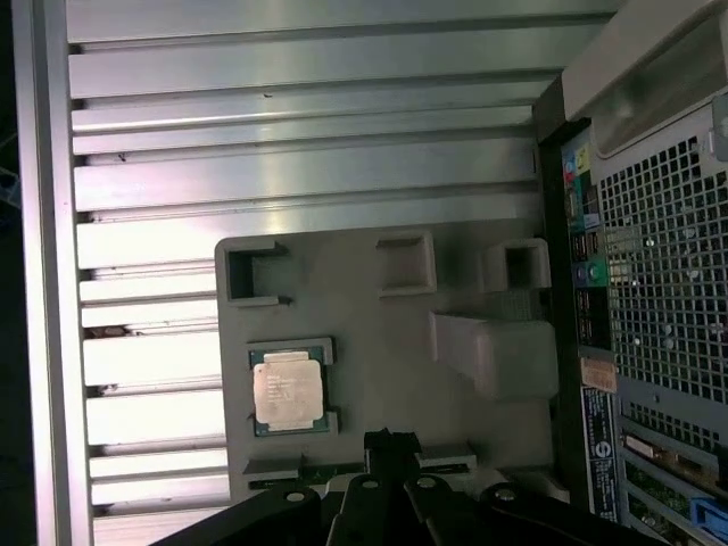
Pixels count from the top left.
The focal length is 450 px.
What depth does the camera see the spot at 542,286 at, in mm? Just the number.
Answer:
270
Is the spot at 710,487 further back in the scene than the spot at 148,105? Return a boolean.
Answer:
False
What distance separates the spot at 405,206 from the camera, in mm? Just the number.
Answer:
312
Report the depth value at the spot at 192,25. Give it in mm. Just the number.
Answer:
314
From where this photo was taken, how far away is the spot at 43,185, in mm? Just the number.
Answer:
308
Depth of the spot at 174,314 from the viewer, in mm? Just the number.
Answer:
307
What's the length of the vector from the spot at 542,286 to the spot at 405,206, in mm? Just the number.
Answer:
104
